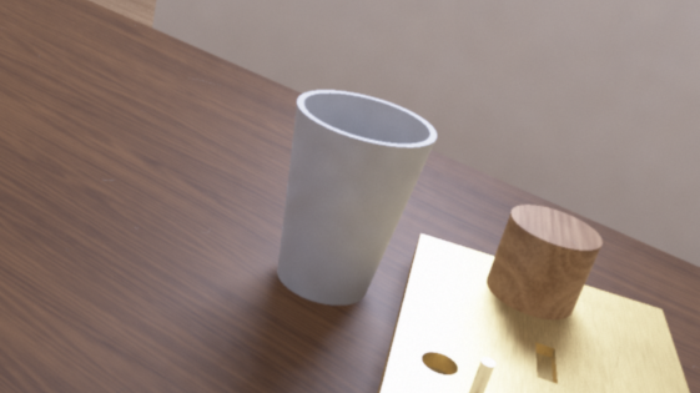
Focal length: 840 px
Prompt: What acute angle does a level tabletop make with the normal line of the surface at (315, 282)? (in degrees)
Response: 6

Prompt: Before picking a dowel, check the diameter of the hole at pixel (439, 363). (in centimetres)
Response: 1.6

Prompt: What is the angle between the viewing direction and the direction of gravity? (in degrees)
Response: 67

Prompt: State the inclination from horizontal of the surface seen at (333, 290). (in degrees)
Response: 83

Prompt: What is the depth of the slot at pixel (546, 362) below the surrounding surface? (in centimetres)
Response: 0.5

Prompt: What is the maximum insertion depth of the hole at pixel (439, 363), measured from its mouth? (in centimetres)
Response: 0.8

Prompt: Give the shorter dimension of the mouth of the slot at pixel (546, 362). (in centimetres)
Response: 0.9

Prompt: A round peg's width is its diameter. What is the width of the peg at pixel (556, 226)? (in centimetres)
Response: 4.5

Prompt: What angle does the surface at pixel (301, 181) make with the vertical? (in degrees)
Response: 6

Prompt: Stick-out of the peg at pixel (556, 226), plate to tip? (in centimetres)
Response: 3.9

